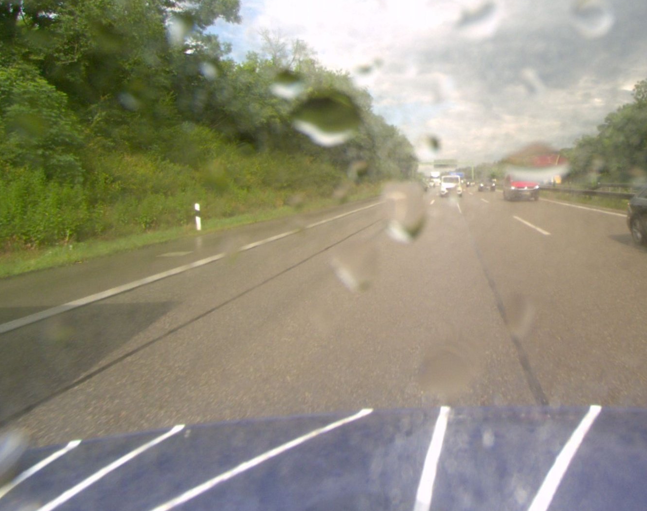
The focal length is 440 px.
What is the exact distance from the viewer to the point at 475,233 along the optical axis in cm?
1263

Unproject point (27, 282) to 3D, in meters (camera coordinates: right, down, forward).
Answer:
(-5.58, 0.38, 10.99)

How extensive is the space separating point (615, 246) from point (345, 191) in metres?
40.5

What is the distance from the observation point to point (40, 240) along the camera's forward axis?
14.8 m

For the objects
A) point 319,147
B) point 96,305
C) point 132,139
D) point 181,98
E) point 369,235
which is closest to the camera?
point 96,305

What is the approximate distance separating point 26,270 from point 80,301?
4724 millimetres

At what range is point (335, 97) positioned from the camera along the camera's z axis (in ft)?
169

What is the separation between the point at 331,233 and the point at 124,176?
8.89 metres

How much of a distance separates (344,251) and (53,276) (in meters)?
5.96

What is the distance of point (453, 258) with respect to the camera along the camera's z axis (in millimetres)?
8931

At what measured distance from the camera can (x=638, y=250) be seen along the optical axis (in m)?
8.17

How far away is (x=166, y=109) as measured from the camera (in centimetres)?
2867

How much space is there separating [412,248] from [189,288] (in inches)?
194

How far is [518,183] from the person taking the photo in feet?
90.0

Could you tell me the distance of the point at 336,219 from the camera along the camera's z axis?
20.7 m

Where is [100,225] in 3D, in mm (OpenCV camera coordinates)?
(-6873, -1137, 17053)

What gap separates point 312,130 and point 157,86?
67.8 feet

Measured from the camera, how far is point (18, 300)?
864cm

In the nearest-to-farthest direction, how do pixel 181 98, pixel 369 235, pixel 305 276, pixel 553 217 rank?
pixel 305 276 < pixel 369 235 < pixel 553 217 < pixel 181 98

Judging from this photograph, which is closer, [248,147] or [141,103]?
[141,103]

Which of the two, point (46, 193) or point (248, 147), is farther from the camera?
point (248, 147)

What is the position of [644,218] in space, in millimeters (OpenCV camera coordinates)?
(6431, -632, 7692)

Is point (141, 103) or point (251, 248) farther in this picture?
point (141, 103)
